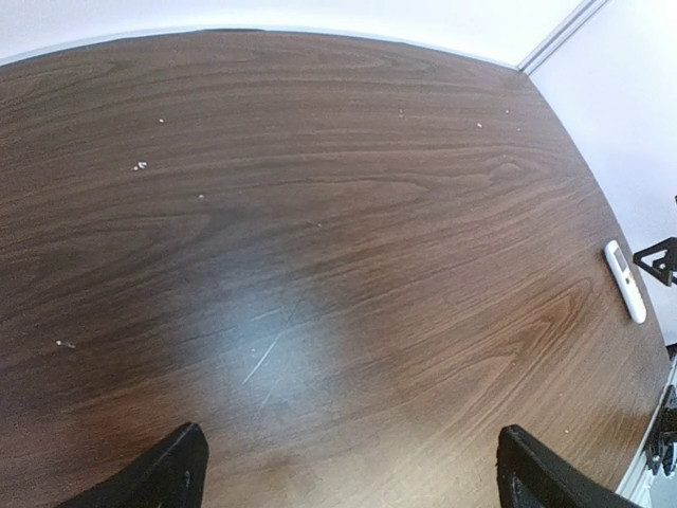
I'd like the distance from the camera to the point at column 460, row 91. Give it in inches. 18.1in
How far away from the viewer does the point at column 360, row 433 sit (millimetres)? 229mm
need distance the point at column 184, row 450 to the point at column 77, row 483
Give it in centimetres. 15.6cm
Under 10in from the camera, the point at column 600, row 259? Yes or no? no
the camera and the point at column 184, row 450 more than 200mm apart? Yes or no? no
